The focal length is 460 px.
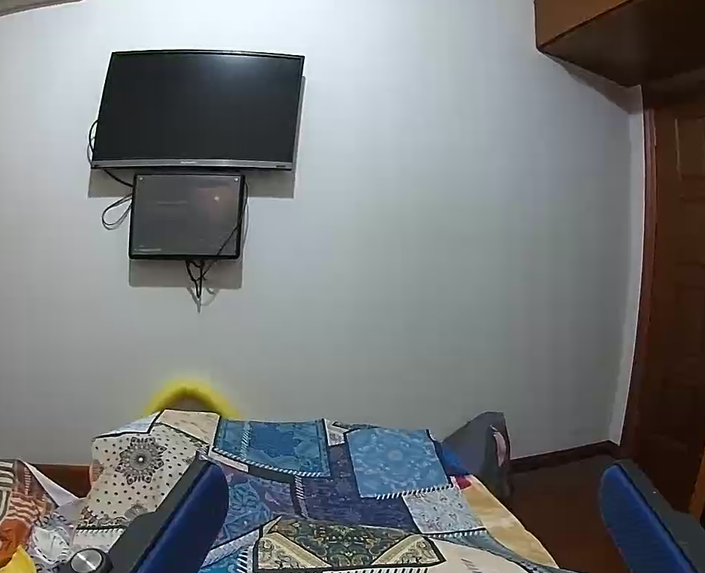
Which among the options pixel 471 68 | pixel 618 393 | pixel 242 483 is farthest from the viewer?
pixel 618 393

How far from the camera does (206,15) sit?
1500mm

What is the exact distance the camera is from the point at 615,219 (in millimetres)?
2032

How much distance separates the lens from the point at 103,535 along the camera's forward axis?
0.587 meters

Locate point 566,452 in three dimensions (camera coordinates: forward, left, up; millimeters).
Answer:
(2040, -1081, -837)

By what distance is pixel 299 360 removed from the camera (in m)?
1.670

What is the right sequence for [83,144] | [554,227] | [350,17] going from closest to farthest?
[83,144] < [350,17] < [554,227]

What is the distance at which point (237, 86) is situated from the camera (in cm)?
148.4

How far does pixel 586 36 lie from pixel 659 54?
0.368m

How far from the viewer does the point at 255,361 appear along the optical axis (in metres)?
1.628

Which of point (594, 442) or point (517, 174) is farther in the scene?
point (594, 442)

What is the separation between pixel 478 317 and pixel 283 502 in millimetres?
1293

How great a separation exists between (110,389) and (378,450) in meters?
1.088

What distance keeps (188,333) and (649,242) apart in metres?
2.137

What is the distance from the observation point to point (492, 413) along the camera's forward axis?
167.1 centimetres

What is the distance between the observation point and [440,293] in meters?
1.798

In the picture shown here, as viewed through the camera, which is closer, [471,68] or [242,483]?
[242,483]

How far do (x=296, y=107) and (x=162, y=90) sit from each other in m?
0.494

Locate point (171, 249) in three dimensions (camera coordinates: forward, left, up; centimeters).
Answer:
(145.9, 61.2, 13.2)

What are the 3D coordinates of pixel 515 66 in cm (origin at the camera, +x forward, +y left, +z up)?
(184.1, -70.5, 103.0)

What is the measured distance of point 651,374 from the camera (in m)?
1.873

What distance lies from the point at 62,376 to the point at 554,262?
6.892 ft

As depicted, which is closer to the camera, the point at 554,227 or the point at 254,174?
the point at 254,174
